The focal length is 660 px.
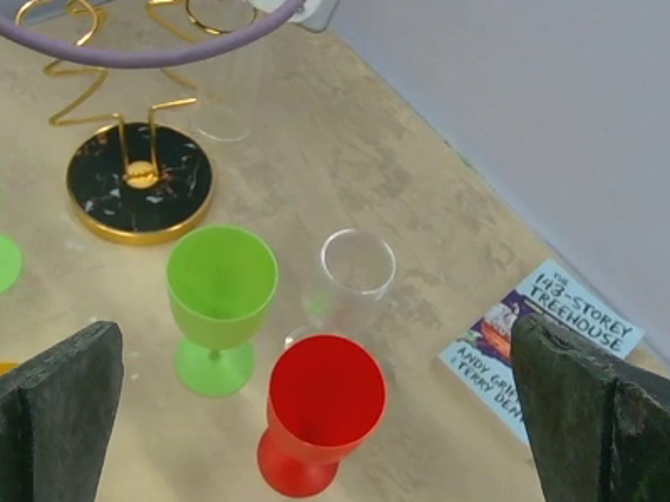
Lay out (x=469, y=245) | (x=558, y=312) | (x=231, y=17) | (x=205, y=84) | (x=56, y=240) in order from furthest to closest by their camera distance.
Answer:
(x=231, y=17)
(x=205, y=84)
(x=469, y=245)
(x=558, y=312)
(x=56, y=240)

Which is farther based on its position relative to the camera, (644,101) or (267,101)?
(267,101)

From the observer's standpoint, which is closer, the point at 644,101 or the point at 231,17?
the point at 644,101

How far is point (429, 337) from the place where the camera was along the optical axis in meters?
0.685

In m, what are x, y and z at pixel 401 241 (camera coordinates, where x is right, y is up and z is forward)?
(0.074, 0.010, 0.745)

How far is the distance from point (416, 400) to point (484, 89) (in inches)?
14.75

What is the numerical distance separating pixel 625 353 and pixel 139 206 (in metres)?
0.530

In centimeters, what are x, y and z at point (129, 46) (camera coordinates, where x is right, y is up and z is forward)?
(-26.1, 26.0, 82.7)

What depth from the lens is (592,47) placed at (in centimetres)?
65.3

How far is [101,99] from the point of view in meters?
0.771

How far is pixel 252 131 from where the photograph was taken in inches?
31.13

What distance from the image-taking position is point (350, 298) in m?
0.494

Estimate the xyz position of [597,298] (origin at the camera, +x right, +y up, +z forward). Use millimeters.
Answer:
(288, -52, 728)

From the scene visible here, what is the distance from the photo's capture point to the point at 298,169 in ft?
2.532

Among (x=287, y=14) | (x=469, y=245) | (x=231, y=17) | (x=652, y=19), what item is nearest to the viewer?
(x=287, y=14)

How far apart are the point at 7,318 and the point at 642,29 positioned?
64.8 cm

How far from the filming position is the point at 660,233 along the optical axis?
684 millimetres

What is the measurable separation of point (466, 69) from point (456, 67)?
0.050ft

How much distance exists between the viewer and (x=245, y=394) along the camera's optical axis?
613 millimetres

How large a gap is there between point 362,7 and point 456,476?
0.599 meters

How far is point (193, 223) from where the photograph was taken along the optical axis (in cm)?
69.3

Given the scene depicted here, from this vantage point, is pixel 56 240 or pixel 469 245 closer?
pixel 56 240

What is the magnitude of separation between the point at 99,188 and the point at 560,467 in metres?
0.638
